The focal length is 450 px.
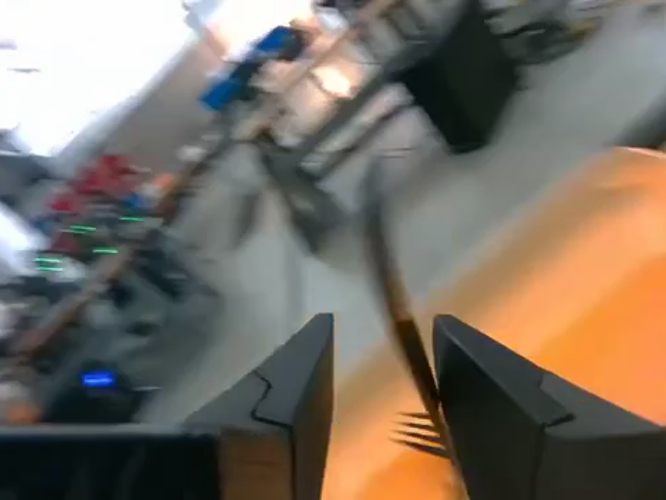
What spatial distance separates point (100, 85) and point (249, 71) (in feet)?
5.16

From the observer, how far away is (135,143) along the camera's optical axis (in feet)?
12.89

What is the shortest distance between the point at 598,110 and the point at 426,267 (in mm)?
1001

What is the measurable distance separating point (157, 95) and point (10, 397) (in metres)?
2.51

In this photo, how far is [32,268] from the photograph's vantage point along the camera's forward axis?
341.9 centimetres

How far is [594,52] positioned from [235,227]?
3182mm

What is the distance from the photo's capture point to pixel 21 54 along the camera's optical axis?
143.67 inches

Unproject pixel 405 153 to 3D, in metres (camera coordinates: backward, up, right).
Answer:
(-3.079, 0.660, 0.501)

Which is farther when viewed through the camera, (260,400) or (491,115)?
(491,115)

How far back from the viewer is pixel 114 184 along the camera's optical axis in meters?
3.85

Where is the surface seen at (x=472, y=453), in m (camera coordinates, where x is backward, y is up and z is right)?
(-0.080, -0.037, 0.025)

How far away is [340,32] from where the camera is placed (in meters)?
2.50

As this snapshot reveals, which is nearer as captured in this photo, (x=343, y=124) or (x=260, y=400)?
(x=260, y=400)

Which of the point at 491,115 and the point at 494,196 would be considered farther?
the point at 491,115

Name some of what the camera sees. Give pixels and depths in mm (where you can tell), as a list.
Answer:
- blurred dark fork (414,346)
- tines (422,438): 259 mm

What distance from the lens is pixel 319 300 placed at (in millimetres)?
2534

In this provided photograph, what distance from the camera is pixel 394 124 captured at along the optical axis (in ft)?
10.63

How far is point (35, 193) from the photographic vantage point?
3.81 m
